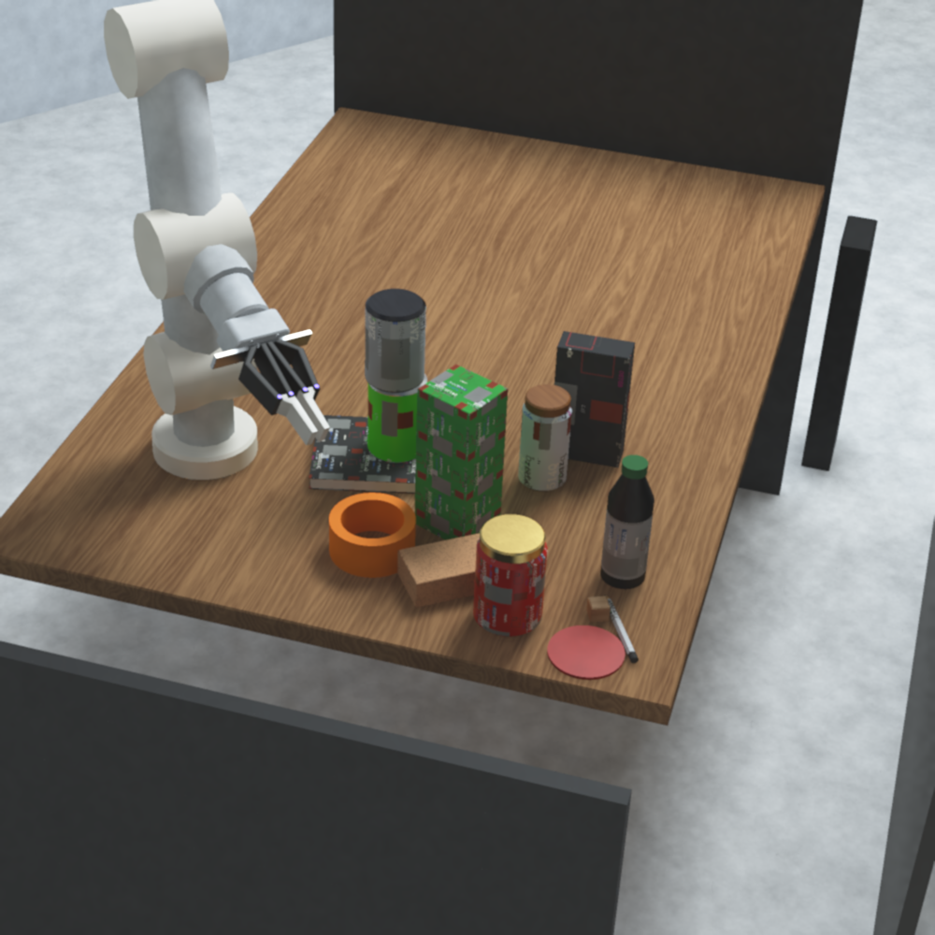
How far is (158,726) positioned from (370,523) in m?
0.555

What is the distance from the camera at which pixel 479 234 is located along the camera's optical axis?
286.0 centimetres

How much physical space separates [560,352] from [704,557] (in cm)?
31.2

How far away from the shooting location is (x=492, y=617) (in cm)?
208.5

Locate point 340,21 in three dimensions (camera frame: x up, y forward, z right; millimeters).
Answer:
(755, 3114, -214)

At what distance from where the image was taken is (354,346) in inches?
101.85

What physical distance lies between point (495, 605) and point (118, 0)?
295.8cm

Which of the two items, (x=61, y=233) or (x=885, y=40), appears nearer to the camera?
(x=61, y=233)

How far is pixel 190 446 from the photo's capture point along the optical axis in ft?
7.612

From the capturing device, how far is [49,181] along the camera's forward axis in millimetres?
4296

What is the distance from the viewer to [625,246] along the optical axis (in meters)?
2.845

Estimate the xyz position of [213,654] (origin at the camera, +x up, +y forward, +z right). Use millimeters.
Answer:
(-304, 3003, -414)

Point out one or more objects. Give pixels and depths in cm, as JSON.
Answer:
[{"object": "jar", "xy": [510, 575], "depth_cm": 204.2}]

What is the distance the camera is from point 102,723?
5.805 feet

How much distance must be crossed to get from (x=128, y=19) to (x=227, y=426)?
53.6cm

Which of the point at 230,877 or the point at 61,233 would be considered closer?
the point at 230,877

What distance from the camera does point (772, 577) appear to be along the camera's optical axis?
3213 mm

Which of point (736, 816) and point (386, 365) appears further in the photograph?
point (736, 816)
